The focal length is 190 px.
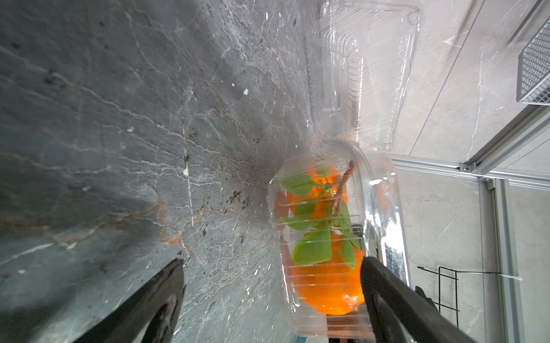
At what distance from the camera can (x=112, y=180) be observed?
84 mm

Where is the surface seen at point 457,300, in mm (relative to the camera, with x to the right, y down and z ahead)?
(510, 356, 534)

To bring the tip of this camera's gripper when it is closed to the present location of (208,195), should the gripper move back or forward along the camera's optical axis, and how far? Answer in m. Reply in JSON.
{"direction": "forward", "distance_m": 0.041}

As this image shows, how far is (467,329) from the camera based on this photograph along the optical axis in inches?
19.95

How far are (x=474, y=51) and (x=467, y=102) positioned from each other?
135 millimetres

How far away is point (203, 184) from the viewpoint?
13.0 cm

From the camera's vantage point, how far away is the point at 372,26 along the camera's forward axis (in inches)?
14.74

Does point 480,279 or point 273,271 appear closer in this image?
point 273,271

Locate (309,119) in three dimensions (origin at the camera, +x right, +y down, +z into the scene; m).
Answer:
(0.059, -0.068, 0.317)

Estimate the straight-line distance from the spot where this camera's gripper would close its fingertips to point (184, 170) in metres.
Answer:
0.074

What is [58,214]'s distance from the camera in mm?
70

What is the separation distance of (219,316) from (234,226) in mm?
74

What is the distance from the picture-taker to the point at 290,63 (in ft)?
0.736

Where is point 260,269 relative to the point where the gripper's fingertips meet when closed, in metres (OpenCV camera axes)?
(-0.016, 0.068, 0.134)

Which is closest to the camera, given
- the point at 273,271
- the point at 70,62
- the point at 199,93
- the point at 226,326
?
the point at 70,62

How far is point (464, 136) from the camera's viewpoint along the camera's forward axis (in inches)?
21.12

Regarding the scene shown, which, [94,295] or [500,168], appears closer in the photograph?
[94,295]

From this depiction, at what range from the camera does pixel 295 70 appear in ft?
0.778

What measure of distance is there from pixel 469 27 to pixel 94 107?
518 mm

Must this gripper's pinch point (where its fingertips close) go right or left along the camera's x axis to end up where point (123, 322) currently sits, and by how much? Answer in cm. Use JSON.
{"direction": "left", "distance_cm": 4.7}

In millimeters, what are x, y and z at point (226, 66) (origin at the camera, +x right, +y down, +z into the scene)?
(-33, -64, 135)

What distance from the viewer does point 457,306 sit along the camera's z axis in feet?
1.740

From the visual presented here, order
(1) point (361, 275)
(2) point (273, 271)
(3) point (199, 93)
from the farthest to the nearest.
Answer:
(2) point (273, 271), (3) point (199, 93), (1) point (361, 275)

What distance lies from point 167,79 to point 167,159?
0.039 m

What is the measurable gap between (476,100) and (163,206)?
2.091 feet

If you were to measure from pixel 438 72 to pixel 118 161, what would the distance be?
0.561 metres

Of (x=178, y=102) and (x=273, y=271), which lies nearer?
(x=178, y=102)
